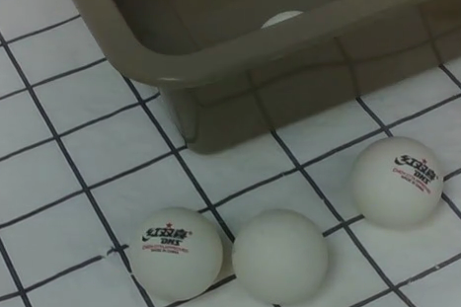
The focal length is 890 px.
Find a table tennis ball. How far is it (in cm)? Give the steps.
Position in the image: (279, 243)
Edges: (232, 256), (329, 256)
Apparent size = 329 - 232 = 97 px
True size ≈ 3.9 cm
Depth = focal length * true size / apparent size = 890 * 3.9 / 97 = 35.8 cm
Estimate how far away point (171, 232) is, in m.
0.359
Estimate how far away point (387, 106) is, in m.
0.442
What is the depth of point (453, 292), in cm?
37.7
